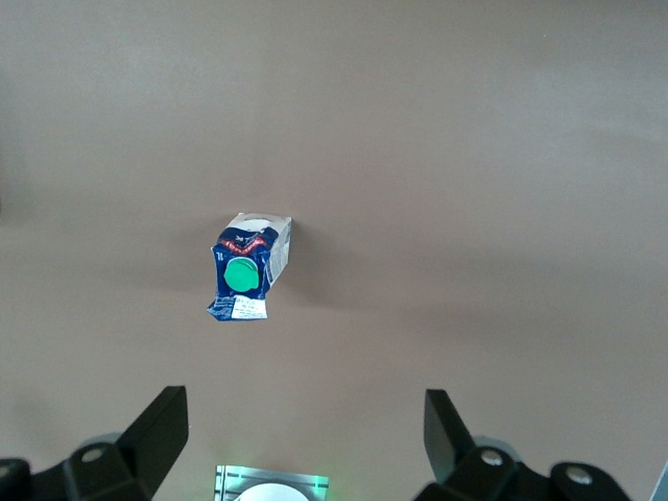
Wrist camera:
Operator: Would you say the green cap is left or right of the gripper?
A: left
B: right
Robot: A: left
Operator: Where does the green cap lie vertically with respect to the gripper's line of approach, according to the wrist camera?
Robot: Up 0.8 centimetres.
